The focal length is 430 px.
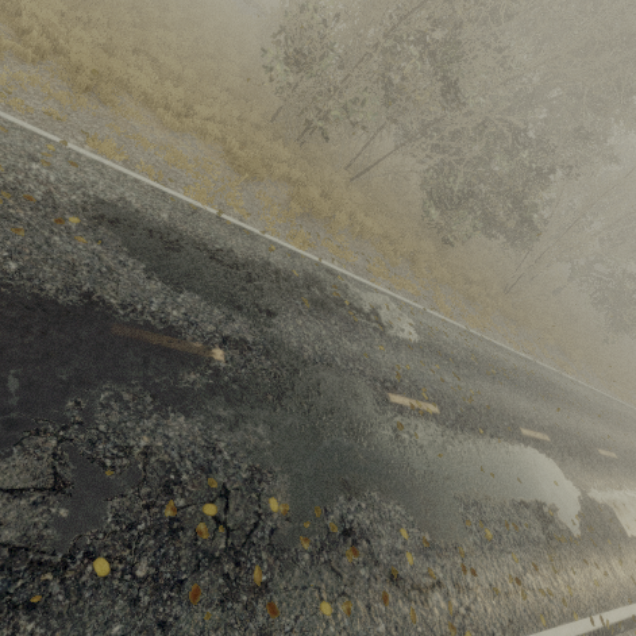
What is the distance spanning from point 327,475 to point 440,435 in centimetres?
333

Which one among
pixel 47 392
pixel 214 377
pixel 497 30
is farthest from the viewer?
pixel 497 30

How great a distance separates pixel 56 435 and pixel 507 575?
22.6 feet

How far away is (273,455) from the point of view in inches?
218

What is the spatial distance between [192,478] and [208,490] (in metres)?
0.22

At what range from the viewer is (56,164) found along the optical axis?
619 centimetres

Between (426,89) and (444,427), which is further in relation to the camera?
(426,89)

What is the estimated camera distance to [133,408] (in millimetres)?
4668

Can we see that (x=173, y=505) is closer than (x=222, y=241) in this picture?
Yes

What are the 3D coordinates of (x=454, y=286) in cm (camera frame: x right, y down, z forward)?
(517, -128, 1648)

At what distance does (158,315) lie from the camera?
5.65 metres

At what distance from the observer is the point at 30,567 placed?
11.3 ft

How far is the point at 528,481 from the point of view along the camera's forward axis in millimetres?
9695

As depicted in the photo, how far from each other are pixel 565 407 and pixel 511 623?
393 inches

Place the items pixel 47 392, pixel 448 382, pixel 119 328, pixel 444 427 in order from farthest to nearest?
pixel 448 382
pixel 444 427
pixel 119 328
pixel 47 392

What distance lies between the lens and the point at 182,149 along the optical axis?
9.45 metres

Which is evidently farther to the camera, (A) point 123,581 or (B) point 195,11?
(B) point 195,11

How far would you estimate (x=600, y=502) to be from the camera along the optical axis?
11586 millimetres

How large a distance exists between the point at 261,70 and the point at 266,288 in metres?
13.8

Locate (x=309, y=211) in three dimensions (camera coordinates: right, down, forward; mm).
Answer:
(-239, -3090, 12028)

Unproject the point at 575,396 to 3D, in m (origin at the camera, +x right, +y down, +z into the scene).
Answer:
(9.73, 2.84, 16.89)

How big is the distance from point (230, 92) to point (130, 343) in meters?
12.5

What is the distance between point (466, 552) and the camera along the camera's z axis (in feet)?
22.8
